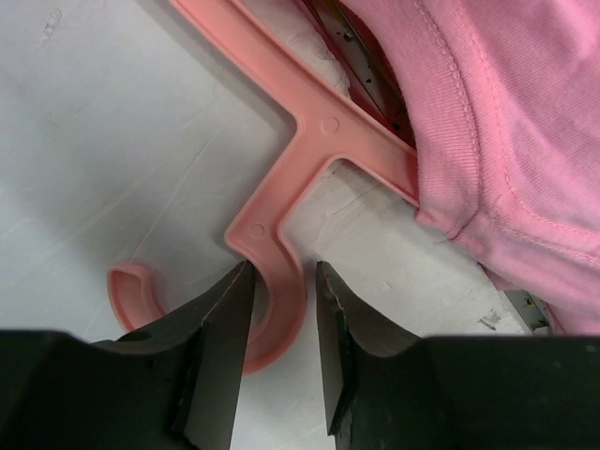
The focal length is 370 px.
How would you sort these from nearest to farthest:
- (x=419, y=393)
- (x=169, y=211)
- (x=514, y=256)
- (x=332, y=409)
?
(x=419, y=393) → (x=332, y=409) → (x=514, y=256) → (x=169, y=211)

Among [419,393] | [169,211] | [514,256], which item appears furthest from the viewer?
[169,211]

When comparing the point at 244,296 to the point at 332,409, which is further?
the point at 244,296

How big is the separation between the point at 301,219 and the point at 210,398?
8.1 cm

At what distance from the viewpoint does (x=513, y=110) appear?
0.346ft

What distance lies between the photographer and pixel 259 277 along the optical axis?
0.498ft

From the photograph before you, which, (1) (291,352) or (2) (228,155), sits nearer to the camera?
(2) (228,155)

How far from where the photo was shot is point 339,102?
0.125 meters

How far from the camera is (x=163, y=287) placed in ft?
0.502

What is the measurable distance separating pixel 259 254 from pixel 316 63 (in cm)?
7.5

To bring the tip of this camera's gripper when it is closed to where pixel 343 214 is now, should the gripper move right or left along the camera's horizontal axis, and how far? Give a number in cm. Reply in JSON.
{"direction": "right", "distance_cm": 2.3}

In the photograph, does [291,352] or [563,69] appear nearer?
[563,69]

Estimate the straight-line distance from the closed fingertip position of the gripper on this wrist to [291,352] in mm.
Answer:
40

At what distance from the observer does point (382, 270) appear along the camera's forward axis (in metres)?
0.151

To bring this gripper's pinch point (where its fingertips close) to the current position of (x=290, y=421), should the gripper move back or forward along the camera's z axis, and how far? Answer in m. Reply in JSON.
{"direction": "forward", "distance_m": 0.023}

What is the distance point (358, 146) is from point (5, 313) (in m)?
0.164

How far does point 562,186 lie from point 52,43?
6.85 inches

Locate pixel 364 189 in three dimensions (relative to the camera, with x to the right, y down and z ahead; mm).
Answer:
(25, -16, 142)

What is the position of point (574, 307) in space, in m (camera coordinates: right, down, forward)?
(0.104, 0.029, 0.138)

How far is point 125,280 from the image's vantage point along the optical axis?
15.2 centimetres

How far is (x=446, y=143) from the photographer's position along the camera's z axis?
11.3 centimetres

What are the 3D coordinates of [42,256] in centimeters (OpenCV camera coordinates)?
(-10.6, 1.1, 15.0)

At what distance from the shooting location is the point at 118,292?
0.503 feet

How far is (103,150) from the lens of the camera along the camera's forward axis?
13.8 cm

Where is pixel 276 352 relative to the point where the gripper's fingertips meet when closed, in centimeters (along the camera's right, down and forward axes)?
(-0.4, 3.5, 0.8)

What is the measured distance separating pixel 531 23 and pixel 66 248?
0.175 meters

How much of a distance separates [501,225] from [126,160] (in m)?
0.134
